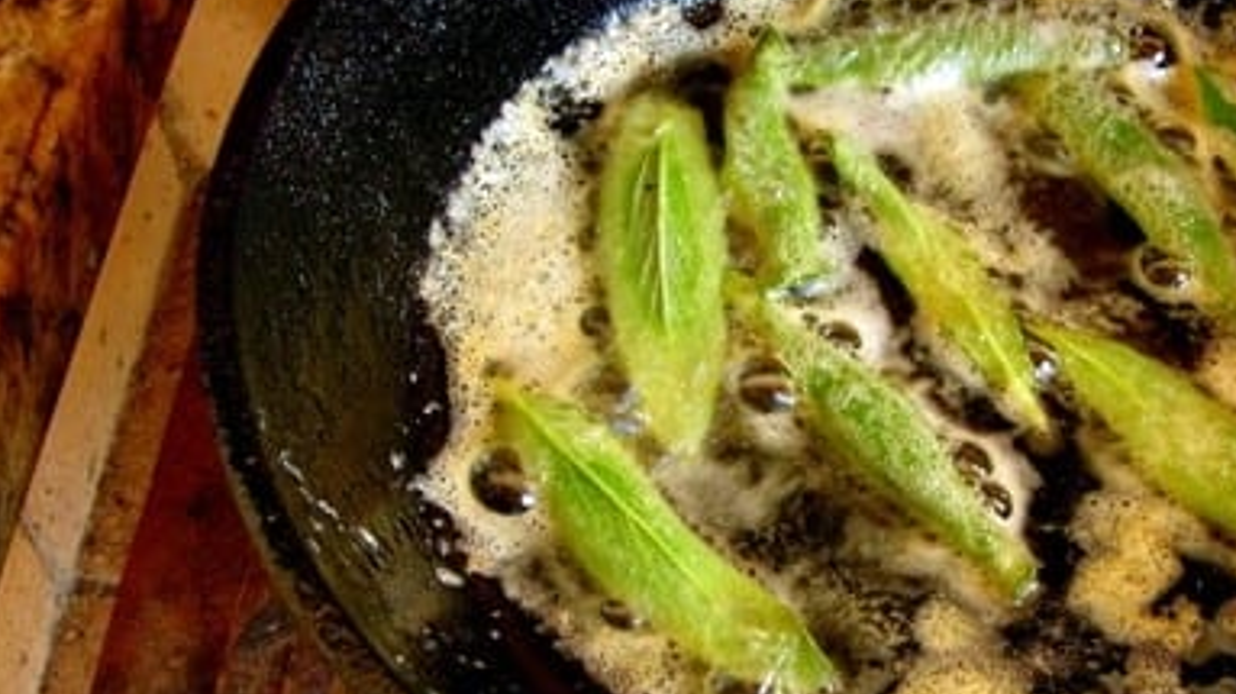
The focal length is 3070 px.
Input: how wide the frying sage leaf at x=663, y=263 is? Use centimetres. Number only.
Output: 1.8
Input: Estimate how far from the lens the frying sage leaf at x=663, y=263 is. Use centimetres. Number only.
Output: 45.1
